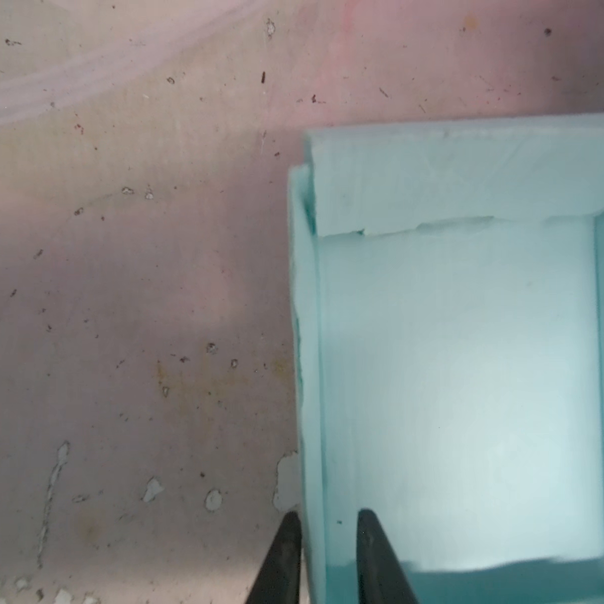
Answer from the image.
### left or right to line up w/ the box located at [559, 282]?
right

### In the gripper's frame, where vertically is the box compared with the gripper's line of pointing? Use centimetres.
up: 4.5

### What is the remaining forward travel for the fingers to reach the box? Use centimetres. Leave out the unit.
5.9

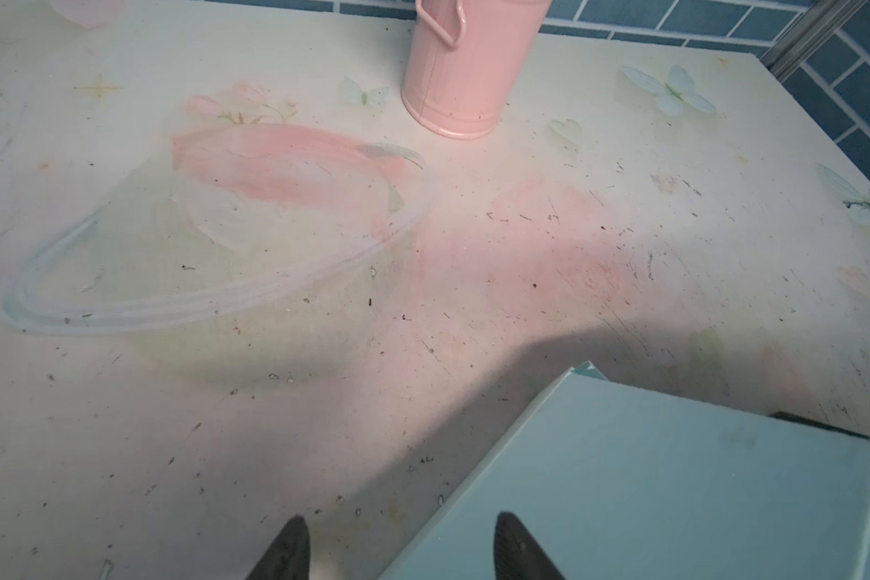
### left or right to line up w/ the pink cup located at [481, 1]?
right

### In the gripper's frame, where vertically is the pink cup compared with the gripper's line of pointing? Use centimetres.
up: 15.2

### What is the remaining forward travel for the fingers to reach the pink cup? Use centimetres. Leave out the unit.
23.7

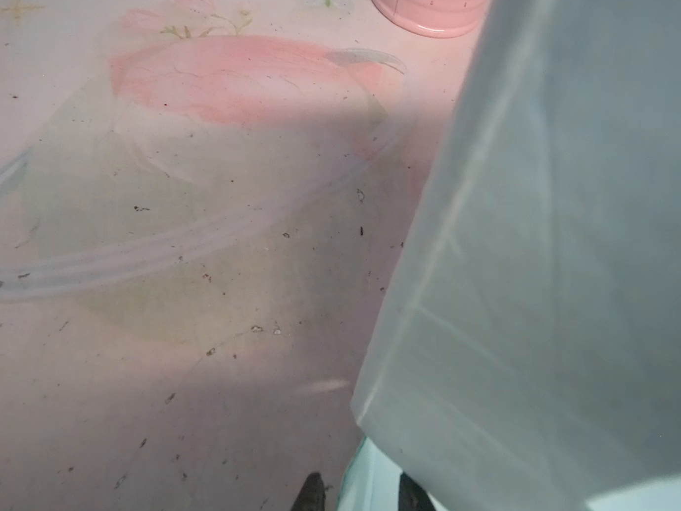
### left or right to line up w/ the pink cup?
right

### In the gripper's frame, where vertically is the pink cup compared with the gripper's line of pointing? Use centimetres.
up: 15.4

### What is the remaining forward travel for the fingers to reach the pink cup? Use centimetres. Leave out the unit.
23.4

